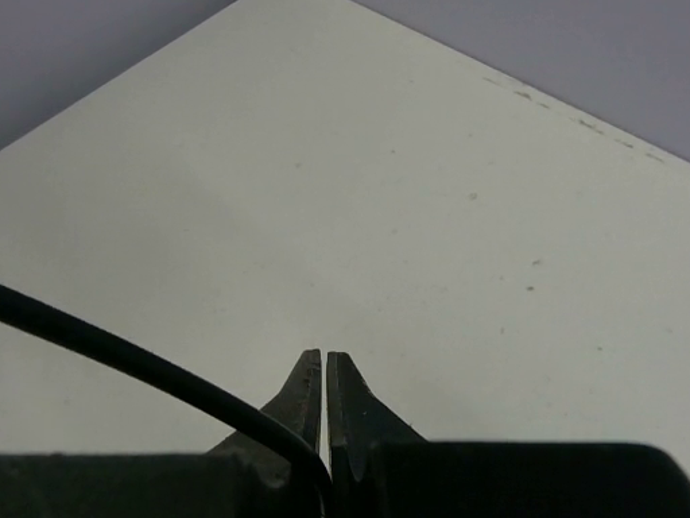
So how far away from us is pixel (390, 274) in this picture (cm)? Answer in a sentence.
It's roughly 46.9 cm from the lens.

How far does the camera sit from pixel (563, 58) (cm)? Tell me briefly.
Close to 52.9 cm.

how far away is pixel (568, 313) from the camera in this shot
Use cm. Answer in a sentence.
Its depth is about 43.1 cm.

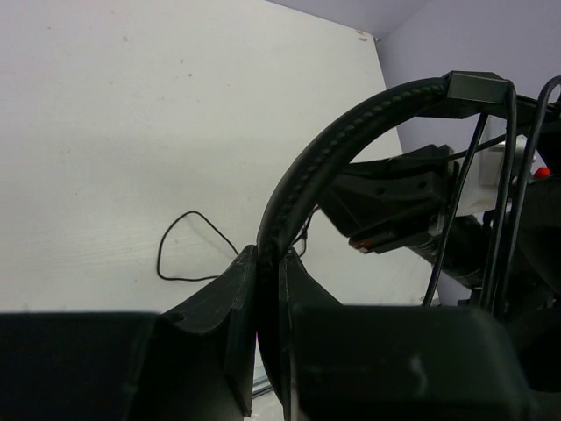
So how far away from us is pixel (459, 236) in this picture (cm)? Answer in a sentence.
It's roughly 27.9 cm from the lens.

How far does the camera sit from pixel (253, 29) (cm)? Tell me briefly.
Close to 67.9 cm.

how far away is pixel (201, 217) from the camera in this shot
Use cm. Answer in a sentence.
Its depth is about 53.0 cm.

